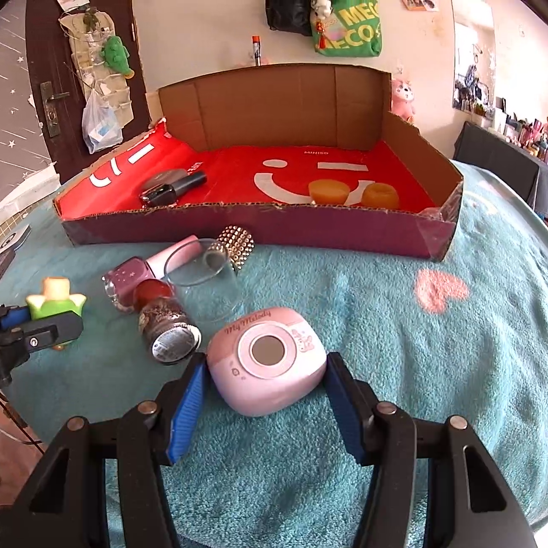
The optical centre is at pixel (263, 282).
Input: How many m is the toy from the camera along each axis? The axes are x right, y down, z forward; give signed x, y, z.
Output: (-0.134, 0.008, 0.124)
